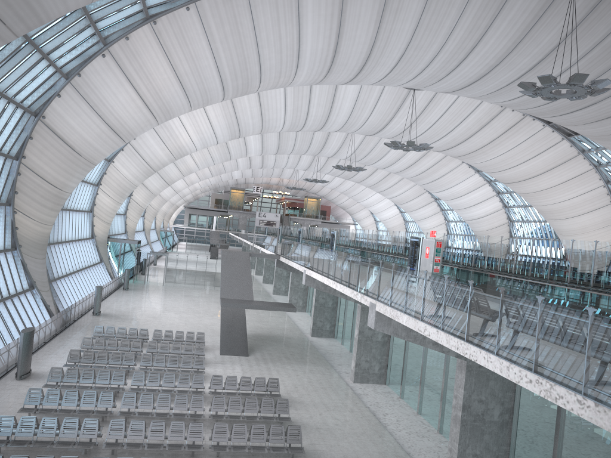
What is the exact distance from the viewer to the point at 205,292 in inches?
1949

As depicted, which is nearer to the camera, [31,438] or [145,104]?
[31,438]

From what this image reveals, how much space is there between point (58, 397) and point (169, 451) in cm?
425

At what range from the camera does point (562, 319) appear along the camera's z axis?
22.3 feet

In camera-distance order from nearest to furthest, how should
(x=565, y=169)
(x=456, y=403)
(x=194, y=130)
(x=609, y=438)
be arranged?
(x=609, y=438), (x=456, y=403), (x=194, y=130), (x=565, y=169)

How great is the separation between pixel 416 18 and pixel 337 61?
492 centimetres

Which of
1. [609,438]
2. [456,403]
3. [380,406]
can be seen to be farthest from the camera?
[380,406]

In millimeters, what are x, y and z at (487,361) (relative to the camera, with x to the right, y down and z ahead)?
(2901, 2120, 8448)

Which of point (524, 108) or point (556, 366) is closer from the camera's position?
point (556, 366)

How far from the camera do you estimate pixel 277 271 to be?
2117 inches

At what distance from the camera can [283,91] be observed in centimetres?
4309

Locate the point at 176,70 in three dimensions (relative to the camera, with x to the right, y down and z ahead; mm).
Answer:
(-6392, -7869, 26184)

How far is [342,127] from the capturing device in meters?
50.5

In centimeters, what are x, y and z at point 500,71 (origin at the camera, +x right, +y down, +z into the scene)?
(1146, -928, 3112)

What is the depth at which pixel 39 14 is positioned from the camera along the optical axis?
12827 millimetres

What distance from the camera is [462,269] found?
19321 mm

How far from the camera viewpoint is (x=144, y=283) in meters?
51.0

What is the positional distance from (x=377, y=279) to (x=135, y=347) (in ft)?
47.3

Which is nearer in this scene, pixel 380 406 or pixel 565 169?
pixel 380 406

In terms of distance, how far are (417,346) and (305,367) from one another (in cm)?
655

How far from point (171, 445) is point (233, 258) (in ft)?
55.4

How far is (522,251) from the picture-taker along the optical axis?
18.3 meters

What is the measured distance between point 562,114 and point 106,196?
35690mm
